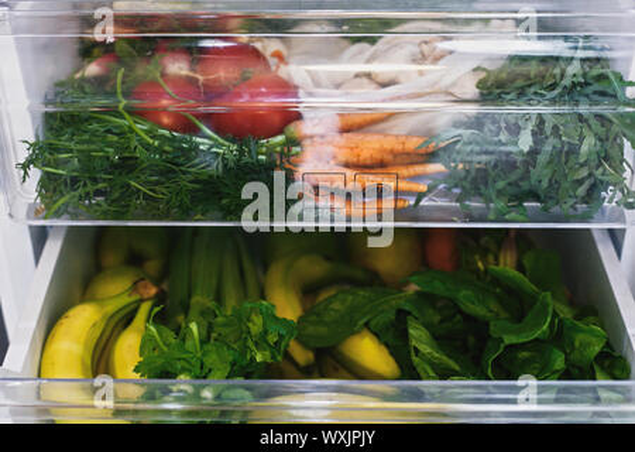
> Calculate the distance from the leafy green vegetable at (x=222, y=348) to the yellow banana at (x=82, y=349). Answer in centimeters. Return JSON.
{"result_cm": 12.7}
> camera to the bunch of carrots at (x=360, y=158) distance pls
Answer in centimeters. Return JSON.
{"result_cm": 81.1}
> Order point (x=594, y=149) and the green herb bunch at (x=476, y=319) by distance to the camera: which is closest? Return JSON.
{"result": "point (x=594, y=149)"}
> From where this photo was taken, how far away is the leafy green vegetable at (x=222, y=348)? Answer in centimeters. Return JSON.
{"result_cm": 82.7}
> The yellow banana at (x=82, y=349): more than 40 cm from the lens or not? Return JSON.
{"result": true}
